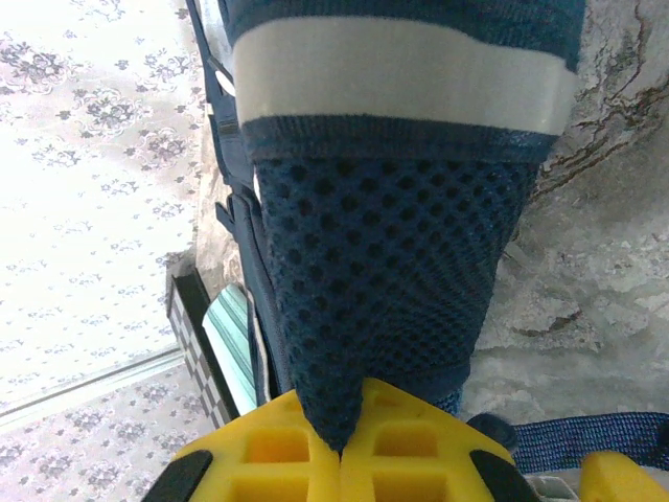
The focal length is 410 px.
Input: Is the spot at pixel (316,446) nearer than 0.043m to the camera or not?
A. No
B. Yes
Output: A. No
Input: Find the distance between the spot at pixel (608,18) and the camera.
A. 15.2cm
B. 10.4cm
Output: A. 15.2cm
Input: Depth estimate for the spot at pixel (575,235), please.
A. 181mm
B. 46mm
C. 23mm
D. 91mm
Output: A. 181mm
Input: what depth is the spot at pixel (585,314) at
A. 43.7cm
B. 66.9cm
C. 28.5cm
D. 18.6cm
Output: D. 18.6cm
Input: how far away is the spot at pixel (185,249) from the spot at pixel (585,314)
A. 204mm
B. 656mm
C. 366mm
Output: B. 656mm
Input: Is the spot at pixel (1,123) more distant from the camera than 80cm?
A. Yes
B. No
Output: B. No
